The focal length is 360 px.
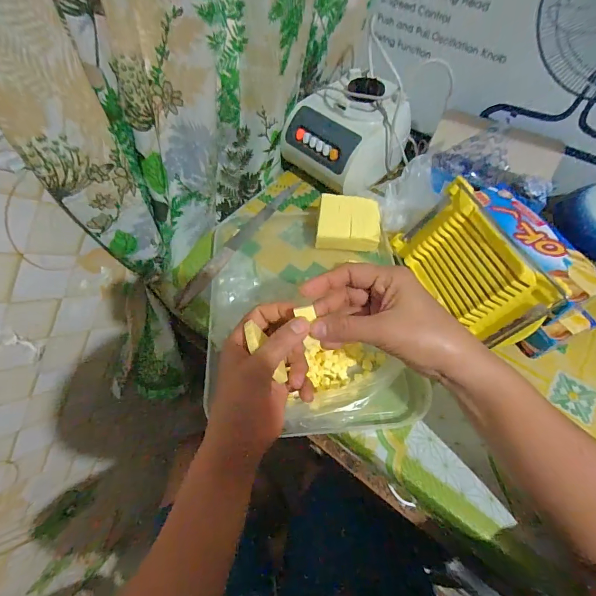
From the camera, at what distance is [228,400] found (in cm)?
26.8

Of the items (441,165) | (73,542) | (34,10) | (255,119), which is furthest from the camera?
(73,542)

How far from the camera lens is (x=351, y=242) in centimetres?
47.9

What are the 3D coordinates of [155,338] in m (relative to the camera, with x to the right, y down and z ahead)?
(-0.200, 0.056, 0.500)

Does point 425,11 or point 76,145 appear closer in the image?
point 76,145

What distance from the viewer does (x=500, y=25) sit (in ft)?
1.48

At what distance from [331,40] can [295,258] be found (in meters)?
0.33

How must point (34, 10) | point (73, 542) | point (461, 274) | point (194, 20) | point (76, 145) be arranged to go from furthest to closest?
point (73, 542) > point (461, 274) > point (194, 20) > point (76, 145) > point (34, 10)

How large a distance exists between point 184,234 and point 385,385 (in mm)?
300

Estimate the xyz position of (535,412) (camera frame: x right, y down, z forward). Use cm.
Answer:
(17.4, 8.4, 26.2)

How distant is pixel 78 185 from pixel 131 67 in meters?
0.10

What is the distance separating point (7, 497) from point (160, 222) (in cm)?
44.3

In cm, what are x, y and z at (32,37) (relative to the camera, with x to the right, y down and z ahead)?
(-15.4, -15.1, 20.7)

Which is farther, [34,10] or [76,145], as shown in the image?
[76,145]

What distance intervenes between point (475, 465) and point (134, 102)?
1.474 ft

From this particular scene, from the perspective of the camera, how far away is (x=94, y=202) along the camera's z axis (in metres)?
0.29

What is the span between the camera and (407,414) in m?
0.38

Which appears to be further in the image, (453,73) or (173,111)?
(453,73)

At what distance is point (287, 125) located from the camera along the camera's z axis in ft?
1.79

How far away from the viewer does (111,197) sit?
29.7cm

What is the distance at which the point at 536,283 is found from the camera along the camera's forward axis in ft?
1.23

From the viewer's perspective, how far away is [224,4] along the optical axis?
0.31 metres

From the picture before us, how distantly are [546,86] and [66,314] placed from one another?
65.5cm
